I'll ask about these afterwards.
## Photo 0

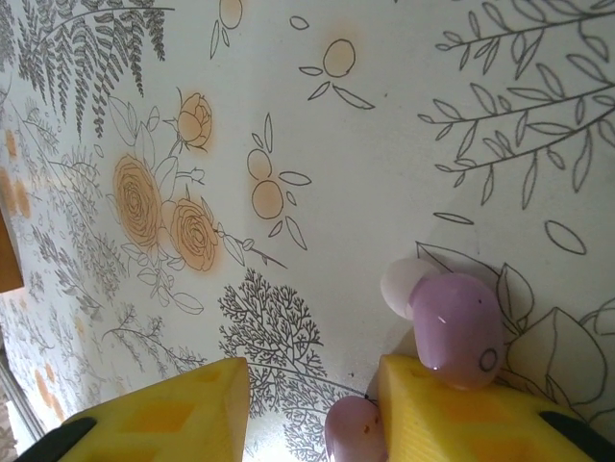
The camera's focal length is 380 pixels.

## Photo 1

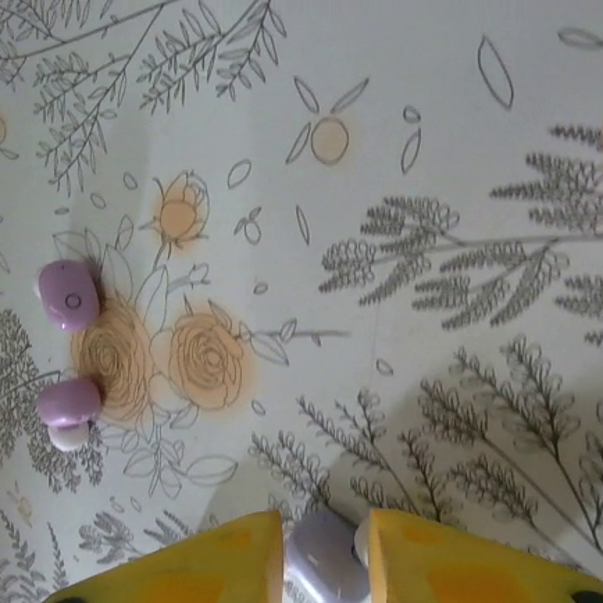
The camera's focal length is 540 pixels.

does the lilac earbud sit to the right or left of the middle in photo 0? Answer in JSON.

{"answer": "right"}

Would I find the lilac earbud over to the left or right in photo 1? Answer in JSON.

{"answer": "left"}

